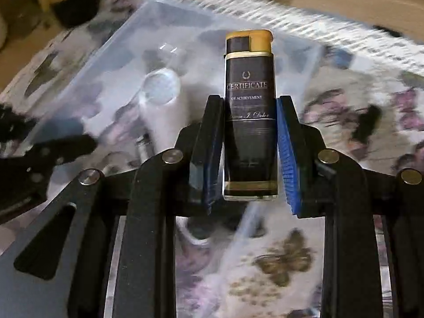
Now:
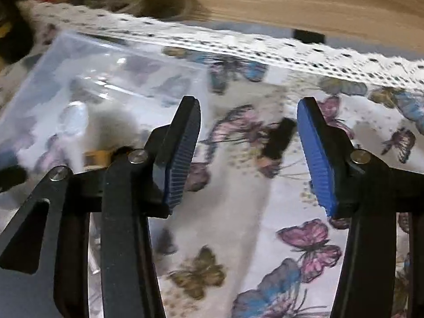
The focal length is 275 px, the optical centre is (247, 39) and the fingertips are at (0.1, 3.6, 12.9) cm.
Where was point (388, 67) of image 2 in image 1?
out of view
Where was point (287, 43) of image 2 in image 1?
[372, 35]
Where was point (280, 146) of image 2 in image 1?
[368, 132]
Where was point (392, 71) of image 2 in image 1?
out of view
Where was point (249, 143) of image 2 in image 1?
[340, 125]
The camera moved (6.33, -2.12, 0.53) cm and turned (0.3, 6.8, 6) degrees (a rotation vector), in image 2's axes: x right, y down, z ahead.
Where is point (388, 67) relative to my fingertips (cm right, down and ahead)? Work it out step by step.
In image 1: out of view, so can't triangulate
Depth by eye ~ 27.8 cm
Right of the camera ~ 15.9 cm
Down from the camera ~ 3.2 cm
Offset = (right, down, depth) - fingertips = (15.9, 3.2, 27.8) - (0.1, 3.6, 12.9) = (15.8, -0.4, 14.9) cm
Between the fingers? no
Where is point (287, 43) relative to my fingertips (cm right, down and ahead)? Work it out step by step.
In image 1: (372, 35)
Lens distortion: too large to triangulate
Depth by eye ~ 29.6 cm
Right of the camera = (x - centre x) * depth / focal length = (287 - 247) * 29.6 / 275 = 4.3 cm
Down from the camera = (y - centre y) * depth / focal length = (43 - 39) * 29.6 / 275 = 0.4 cm
Offset = (right, down, depth) - fingertips = (4.3, 0.4, 29.6) - (0.1, 3.6, 12.9) = (4.2, -3.2, 16.7) cm
Between the fingers? no
